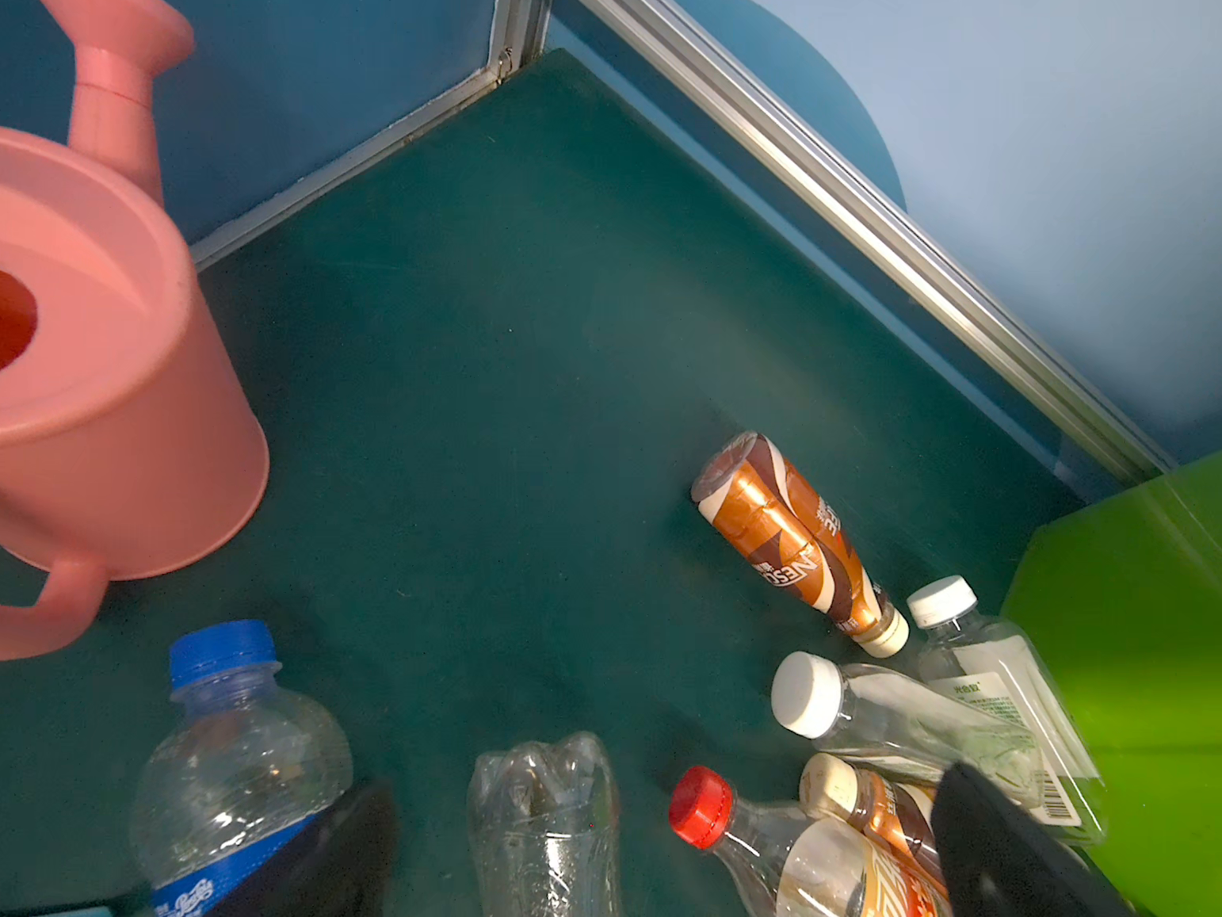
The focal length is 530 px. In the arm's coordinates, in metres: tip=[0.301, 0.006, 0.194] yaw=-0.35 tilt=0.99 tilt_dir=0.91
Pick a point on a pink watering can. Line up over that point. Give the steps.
Pink watering can: pixel (85, 436)
Going straight down, the gripper lands at: (499, 780)
Offset right in the image ~ -0.132 m
Offset up in the image ~ 0.081 m
Image right, in the arm's axes = (cos(yaw), sin(yaw)) = (cos(-0.35), sin(-0.35)) = (0.939, -0.343)
Image up, in the arm's axes = (-sin(yaw), cos(yaw)) = (0.343, 0.939)
Move = offset right * image right + offset up * image up = -0.132 * (0.939, -0.343) + 0.081 * (0.343, 0.939) = (-0.096, 0.121) m
New position = tip + move = (0.301, 0.006) + (-0.096, 0.121) = (0.205, 0.127) m
Distance to move = sqrt((-0.096)**2 + 0.121**2) = 0.154 m
Lined up already (within 0.02 m)? 0.154 >= 0.02, so no
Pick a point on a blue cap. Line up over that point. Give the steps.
Blue cap: pixel (234, 644)
Going straight down, the gripper lands at: (499, 780)
Offset right in the image ~ -0.100 m
Offset up in the image ~ 0.043 m
Image right, in the arm's axes = (cos(yaw), sin(yaw)) = (cos(-0.35), sin(-0.35)) = (0.939, -0.343)
Image up, in the arm's axes = (-sin(yaw), cos(yaw)) = (0.343, 0.939)
Move = offset right * image right + offset up * image up = -0.100 * (0.939, -0.343) + 0.043 * (0.343, 0.939) = (-0.079, 0.075) m
New position = tip + move = (0.301, 0.006) + (-0.079, 0.075) = (0.222, 0.081) m
Distance to move = sqrt((-0.079)**2 + 0.075**2) = 0.109 m
Lined up already (within 0.02 m)? 0.109 >= 0.02, so no
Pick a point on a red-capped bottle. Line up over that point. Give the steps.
Red-capped bottle: pixel (804, 865)
Going straight down, the gripper lands at: (499, 780)
Offset right in the image ~ 0.136 m
Offset up in the image ~ -0.034 m
Image right, in the arm's axes = (cos(yaw), sin(yaw)) = (cos(-0.35), sin(-0.35)) = (0.939, -0.343)
Image up, in the arm's axes = (-sin(yaw), cos(yaw)) = (0.343, 0.939)
Move = offset right * image right + offset up * image up = 0.136 * (0.939, -0.343) + (-0.034) * (0.343, 0.939) = (0.116, -0.079) m
New position = tip + move = (0.301, 0.006) + (0.116, -0.079) = (0.417, -0.073) m
Distance to move = sqrt(0.116**2 + (-0.079)**2) = 0.140 m
Lined up already (within 0.02 m)? 0.140 >= 0.02, so no
